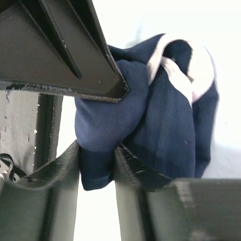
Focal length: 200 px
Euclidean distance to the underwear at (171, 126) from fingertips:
2 in
